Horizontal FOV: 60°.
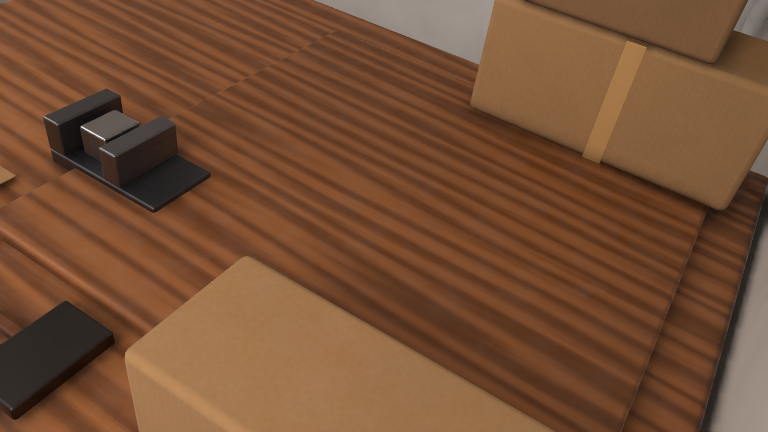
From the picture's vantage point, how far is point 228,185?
1.205 metres

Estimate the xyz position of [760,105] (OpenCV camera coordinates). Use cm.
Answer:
(67.3, -19.8, 118.8)

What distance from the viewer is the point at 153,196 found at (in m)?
1.141

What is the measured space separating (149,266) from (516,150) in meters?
0.782

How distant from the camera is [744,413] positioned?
827 millimetres

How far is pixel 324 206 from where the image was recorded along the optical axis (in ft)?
3.917

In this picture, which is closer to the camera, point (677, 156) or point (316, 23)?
point (677, 156)

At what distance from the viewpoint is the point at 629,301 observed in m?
1.106

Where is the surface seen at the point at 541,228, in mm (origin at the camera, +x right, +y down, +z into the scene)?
(290, 23, 1224)

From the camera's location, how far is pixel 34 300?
97.8cm

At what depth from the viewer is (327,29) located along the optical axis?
1790mm

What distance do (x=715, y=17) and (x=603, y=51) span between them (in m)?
0.201

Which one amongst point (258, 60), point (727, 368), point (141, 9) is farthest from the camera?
point (141, 9)

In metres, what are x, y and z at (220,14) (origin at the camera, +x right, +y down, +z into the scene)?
(-0.437, -0.539, 1.778)

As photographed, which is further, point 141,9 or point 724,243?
point 141,9

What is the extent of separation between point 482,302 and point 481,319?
37 millimetres

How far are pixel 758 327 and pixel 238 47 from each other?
1.274m

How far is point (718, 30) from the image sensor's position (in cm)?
117.3

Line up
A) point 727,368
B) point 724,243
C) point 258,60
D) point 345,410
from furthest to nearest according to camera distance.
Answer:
point 258,60
point 724,243
point 727,368
point 345,410

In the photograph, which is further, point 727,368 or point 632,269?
point 632,269

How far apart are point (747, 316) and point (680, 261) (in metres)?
0.154

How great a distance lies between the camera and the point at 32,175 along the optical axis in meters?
1.189

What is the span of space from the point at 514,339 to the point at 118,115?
799 millimetres
